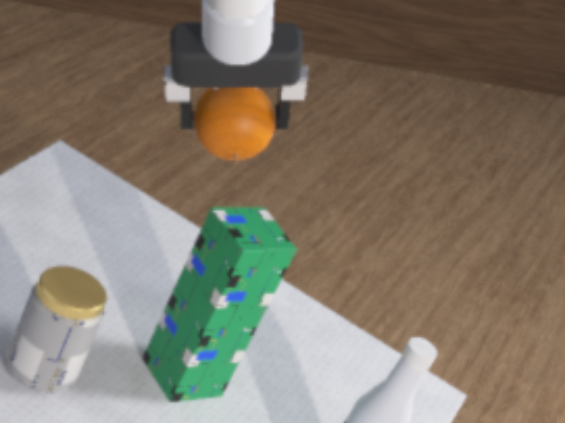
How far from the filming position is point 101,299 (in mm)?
1388

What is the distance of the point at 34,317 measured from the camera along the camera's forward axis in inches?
54.12

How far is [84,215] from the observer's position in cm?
170.8

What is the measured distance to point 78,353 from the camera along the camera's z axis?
139.6cm

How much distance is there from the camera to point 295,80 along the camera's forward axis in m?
1.156

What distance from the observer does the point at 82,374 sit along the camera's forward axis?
4.809 feet

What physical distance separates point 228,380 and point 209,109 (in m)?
0.399

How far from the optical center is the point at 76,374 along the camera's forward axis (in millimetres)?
1423

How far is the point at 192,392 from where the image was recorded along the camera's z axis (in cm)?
149.3

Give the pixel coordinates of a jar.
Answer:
[57, 330]

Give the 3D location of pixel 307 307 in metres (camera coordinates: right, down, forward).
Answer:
(0.031, 0.121, 1.740)

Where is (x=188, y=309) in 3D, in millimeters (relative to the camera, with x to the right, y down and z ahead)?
(-99, 103, 1454)

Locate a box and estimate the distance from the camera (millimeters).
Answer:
(217, 303), 1413 millimeters
